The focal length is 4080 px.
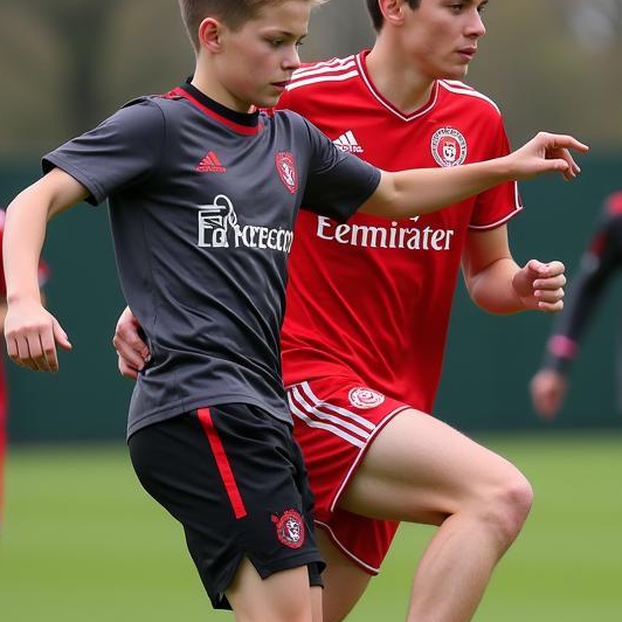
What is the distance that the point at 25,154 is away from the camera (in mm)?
69015

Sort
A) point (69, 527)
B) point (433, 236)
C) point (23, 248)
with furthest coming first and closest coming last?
1. point (69, 527)
2. point (433, 236)
3. point (23, 248)

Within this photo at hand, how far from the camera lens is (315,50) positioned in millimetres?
69513

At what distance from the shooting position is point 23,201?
923cm

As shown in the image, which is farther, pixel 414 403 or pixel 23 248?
pixel 414 403

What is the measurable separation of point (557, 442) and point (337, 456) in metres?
44.3

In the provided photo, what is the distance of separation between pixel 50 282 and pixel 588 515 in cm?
1640

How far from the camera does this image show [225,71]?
32.4ft

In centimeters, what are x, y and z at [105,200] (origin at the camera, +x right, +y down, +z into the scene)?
(-52, -28, 1036)

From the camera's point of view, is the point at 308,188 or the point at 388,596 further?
the point at 388,596

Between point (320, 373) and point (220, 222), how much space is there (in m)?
1.09

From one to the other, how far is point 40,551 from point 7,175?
22.7m

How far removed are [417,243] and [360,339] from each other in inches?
13.2

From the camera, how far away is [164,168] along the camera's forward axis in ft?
31.6

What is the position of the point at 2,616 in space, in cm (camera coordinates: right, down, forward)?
(-187, 186, 2476)

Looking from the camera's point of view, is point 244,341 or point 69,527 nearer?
point 244,341

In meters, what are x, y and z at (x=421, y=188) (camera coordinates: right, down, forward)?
(0.28, -0.31, 10.51)

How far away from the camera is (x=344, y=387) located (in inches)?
416

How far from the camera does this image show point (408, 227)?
11116 millimetres

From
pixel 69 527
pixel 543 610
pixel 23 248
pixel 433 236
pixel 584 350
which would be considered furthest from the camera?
pixel 584 350

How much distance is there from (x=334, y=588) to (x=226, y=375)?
1.49m

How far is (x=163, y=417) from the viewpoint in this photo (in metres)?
9.46

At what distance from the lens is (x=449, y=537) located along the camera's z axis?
1002 cm
